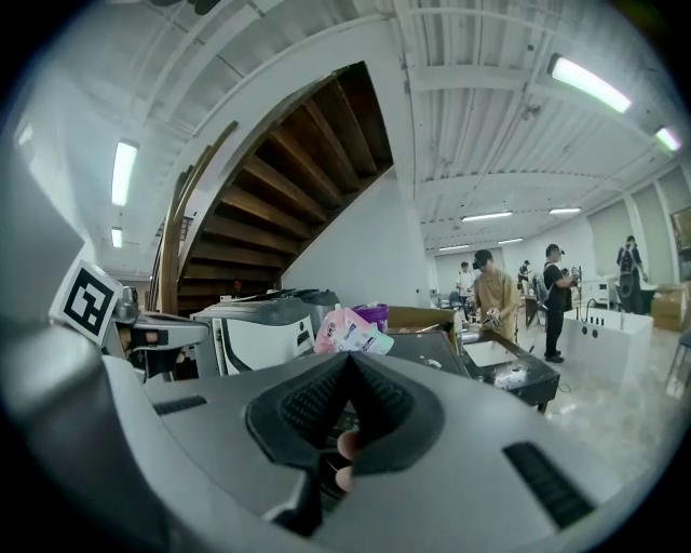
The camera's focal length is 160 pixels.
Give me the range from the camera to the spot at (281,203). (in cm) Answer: Around 137.3 cm.
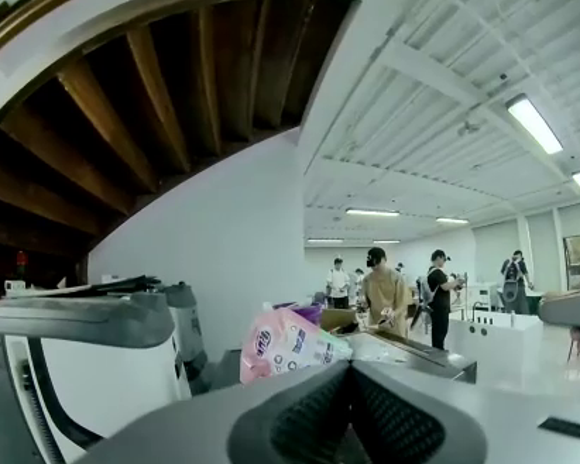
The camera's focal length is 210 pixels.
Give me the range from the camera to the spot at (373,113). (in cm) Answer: Around 182.4 cm.
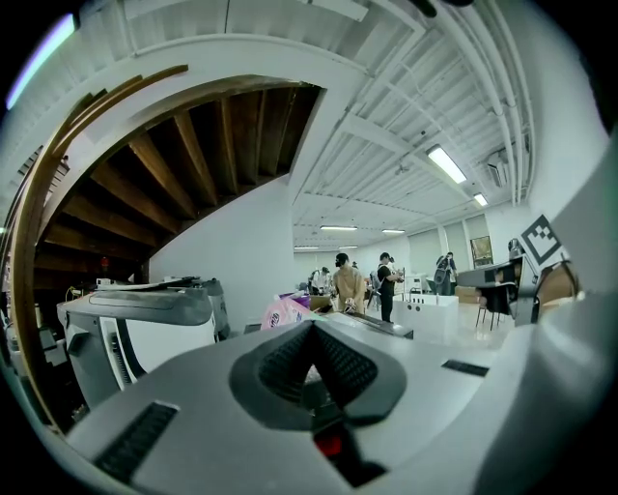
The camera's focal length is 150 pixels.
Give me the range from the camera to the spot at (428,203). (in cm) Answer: Around 304.7 cm.
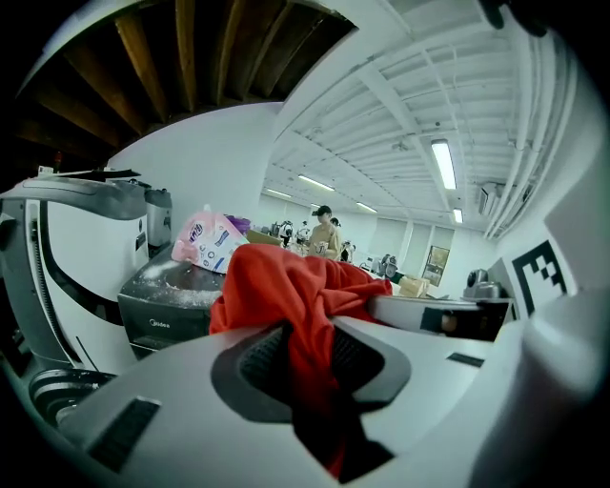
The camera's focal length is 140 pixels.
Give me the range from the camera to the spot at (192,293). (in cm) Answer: Around 27.1 cm.
